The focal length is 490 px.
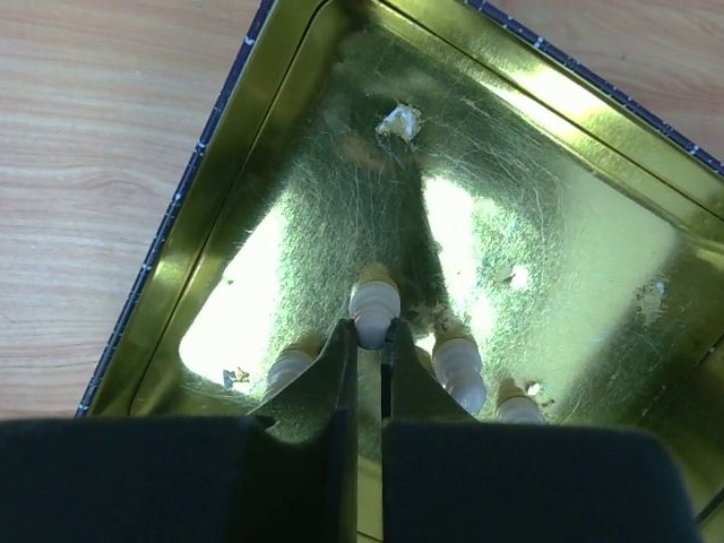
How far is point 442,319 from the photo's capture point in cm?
16.5

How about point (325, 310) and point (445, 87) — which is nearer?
point (445, 87)

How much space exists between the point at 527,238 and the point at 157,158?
4.70 inches

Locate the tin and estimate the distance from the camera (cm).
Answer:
(600, 260), 15.6 cm

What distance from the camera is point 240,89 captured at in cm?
10.3

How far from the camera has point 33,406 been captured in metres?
0.18

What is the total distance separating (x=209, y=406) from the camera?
18.0 cm

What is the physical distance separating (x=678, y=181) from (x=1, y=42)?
0.20 metres

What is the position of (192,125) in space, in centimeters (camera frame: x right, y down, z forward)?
(-5.1, -4.5, 15.1)

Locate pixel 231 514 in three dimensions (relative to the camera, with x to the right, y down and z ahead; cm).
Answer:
(-0.9, 1.6, 3.3)

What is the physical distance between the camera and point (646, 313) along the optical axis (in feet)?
0.53

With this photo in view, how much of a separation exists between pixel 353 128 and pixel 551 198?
0.216 feet

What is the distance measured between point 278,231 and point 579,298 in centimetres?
10.3

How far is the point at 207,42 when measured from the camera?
0.14 meters

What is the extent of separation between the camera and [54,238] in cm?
16.4

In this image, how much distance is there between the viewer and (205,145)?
0.327ft

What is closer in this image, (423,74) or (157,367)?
(423,74)
